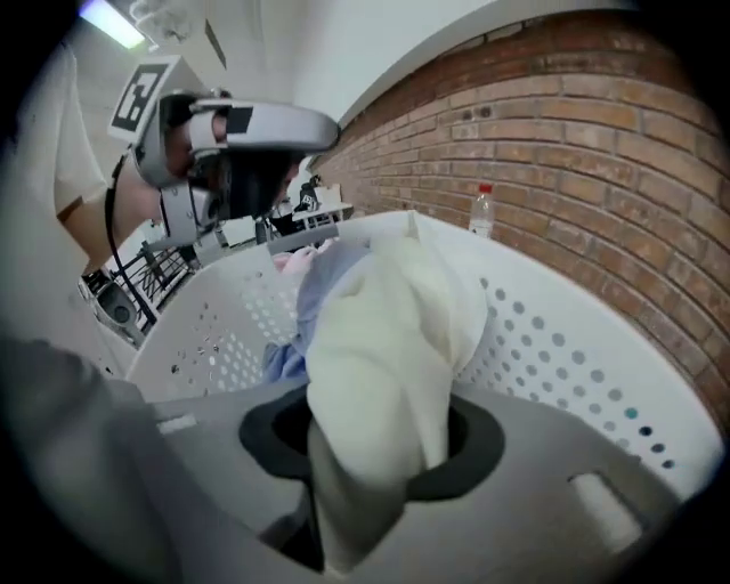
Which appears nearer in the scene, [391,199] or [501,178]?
[501,178]

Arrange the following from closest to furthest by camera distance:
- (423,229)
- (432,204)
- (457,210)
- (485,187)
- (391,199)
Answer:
(423,229) < (485,187) < (457,210) < (432,204) < (391,199)

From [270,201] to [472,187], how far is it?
1.981 feet

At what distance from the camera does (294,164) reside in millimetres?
125

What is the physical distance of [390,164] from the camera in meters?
0.83

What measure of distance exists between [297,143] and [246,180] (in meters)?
0.06

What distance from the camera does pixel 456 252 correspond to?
140 mm

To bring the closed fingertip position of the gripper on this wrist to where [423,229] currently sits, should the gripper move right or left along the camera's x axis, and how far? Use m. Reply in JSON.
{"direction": "right", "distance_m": 0.065}

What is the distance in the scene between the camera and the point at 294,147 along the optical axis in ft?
0.31

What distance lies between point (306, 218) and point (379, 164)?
883 millimetres

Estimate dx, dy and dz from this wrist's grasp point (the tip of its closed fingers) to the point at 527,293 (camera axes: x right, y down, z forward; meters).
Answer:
(0.111, -0.049, -0.017)

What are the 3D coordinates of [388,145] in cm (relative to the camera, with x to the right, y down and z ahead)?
(10.4, -77.0, 77.7)

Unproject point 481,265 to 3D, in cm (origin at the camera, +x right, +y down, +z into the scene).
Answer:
(8.8, -1.8, 12.0)

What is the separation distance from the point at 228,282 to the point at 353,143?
4.904 ft

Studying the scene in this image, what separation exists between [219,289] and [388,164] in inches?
40.23

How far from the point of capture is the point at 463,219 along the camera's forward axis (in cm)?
56.1

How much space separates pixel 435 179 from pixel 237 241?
4.46 metres

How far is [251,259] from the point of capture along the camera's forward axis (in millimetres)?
169

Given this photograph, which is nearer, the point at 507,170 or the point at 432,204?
the point at 507,170

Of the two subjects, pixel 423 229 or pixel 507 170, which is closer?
pixel 423 229

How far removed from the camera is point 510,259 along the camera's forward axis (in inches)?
3.90

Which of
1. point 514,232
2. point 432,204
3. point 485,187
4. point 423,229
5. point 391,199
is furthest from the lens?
point 391,199

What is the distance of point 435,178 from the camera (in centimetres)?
60.5

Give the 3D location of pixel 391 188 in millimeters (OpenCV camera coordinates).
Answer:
(132, -575, 920)

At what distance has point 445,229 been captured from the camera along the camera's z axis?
0.15 meters

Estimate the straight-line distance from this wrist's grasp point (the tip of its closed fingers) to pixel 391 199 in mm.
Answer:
1039
